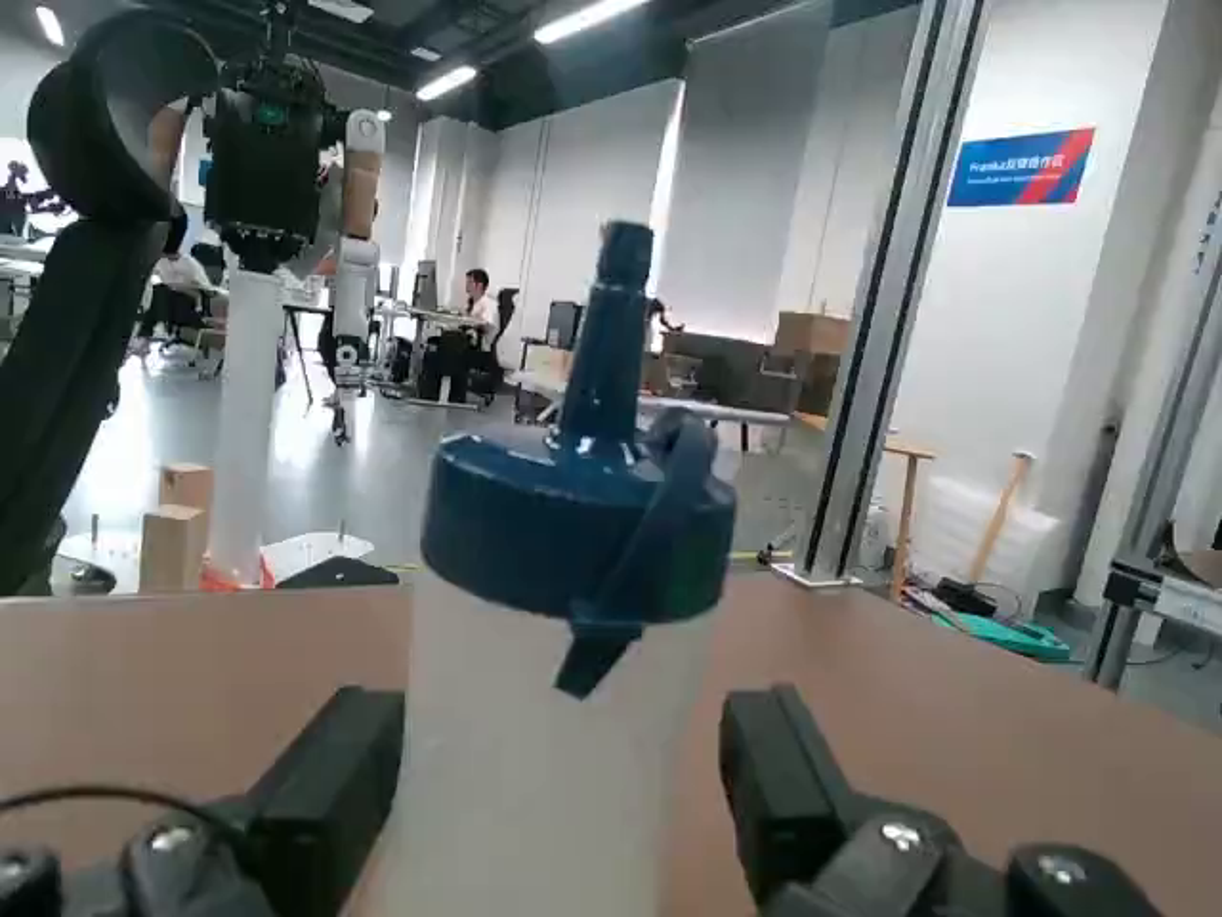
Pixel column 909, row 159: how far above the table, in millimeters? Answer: 350
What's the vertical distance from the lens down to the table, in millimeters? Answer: 184
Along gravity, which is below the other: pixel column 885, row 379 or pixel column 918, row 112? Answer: pixel column 885, row 379
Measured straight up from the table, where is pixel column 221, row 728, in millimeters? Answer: 0
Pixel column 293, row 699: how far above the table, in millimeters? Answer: 0
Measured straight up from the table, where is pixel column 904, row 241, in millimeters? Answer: 288
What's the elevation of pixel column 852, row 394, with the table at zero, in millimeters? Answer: 160
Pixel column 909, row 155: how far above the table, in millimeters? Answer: 354
